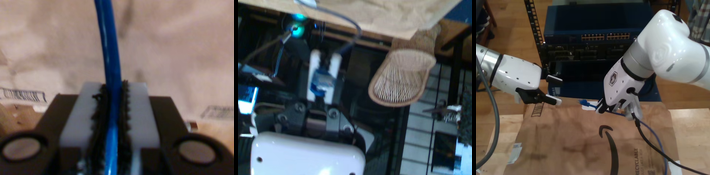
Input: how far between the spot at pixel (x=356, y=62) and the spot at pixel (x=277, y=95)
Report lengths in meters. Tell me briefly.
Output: They're about 0.92 m apart.
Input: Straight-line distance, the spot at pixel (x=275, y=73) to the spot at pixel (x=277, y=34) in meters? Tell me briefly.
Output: Close to 0.31 m.
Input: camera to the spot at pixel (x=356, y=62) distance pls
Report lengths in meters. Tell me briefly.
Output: Approximately 2.54 m.
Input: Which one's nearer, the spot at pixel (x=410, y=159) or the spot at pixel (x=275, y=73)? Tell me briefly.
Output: The spot at pixel (x=275, y=73) sits closer.
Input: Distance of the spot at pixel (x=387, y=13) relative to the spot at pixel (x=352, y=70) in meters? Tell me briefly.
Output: My estimate is 1.95 m.
